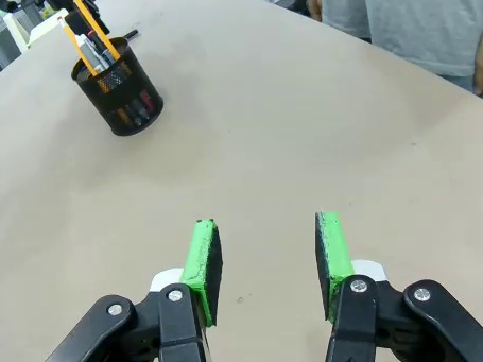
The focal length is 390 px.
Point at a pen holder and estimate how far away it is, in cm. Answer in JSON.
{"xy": [121, 91], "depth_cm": 42.9}
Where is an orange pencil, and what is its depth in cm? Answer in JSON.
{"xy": [98, 32], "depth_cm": 41.4}
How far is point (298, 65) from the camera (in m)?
0.463
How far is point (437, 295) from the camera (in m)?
0.094
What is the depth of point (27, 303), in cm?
34.5
